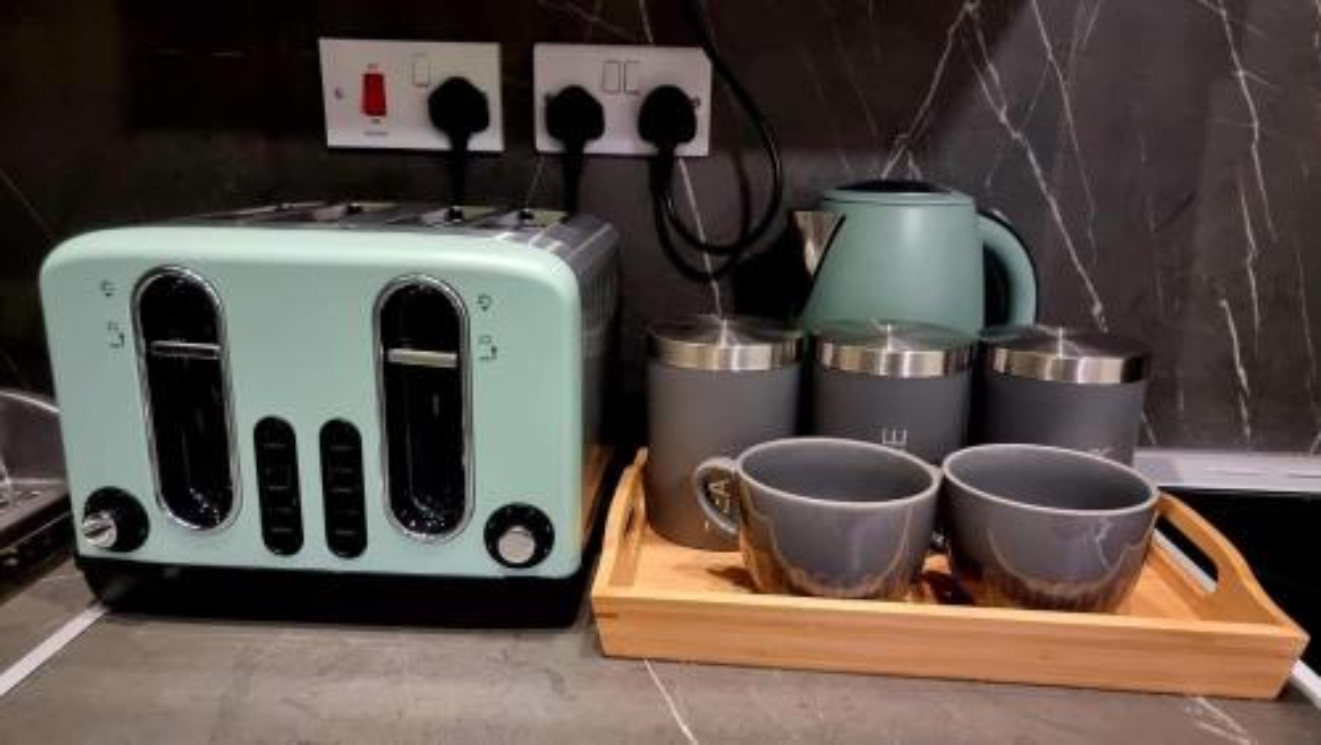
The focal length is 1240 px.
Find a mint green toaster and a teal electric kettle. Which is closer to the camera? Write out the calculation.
Mint green toaster: pixel (334, 389), depth ~ 70.0 cm
Teal electric kettle: pixel (912, 257), depth ~ 85.1 cm
Depths: 70.0 < 85.1
Closer to the camera: mint green toaster
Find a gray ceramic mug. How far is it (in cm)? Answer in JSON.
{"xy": [822, 513], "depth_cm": 67.8}
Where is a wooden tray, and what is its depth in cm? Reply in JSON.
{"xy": [947, 635], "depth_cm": 68.9}
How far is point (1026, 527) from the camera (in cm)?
68.0
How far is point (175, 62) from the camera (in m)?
0.961
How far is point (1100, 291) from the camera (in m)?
0.981
